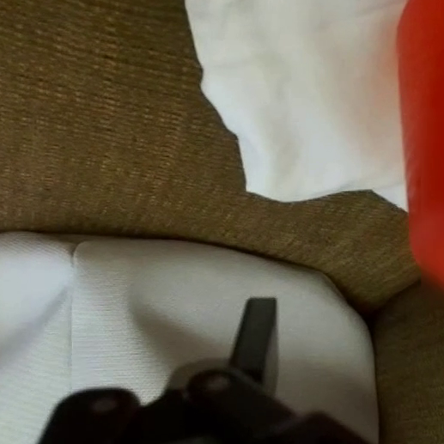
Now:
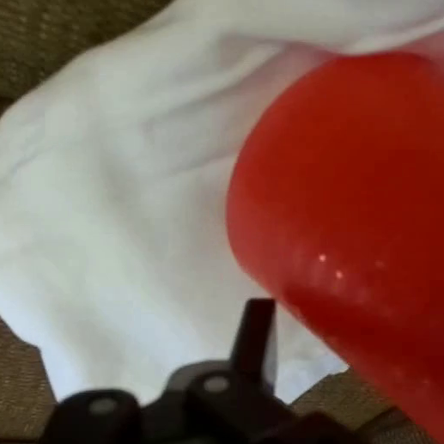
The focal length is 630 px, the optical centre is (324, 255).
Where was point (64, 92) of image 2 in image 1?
out of view
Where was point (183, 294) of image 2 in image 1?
[361, 105]
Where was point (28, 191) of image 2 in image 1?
[255, 13]
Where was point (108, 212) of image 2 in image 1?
[315, 33]
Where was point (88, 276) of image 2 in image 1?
[290, 86]
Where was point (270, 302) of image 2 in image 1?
on the gripper
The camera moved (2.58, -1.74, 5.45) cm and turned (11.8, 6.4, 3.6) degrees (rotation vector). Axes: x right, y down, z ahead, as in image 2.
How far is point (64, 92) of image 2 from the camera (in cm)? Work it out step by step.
Same point in image 1: out of view, so can't triangulate
Estimated depth ≈ 15.0 cm
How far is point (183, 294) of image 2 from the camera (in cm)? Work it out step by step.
Same point in image 1: (361, 105)
Lens distortion: small
With the camera's turn undone = (361, 105) rotated by (-11.8, -6.4, -3.6) degrees = (285, 238)
Parallax in x = 285 - 183 = 102 px
Pixels from centre = 285 - 324 = -39 px
Depth = (focal length · move right - pixels from centre · move ahead) / parallax = (630 · 2.58 - (-39) · 5.45) / 102 = (1625.4 - (-212.55)) / 102 = 1837.95 / 102 = 18.0 cm
